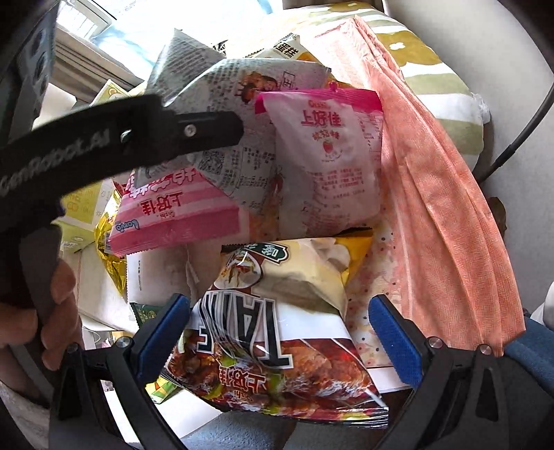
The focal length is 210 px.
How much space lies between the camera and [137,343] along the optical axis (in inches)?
2.46

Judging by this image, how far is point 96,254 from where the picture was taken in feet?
1.01

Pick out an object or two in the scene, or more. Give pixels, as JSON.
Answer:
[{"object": "pink strawberry packet", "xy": [329, 166]}, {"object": "pink striped packet", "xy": [172, 215]}]

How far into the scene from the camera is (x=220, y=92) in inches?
3.78

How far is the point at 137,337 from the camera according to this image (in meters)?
0.07

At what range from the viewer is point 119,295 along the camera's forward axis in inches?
9.35

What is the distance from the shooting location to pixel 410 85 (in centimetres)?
30.1
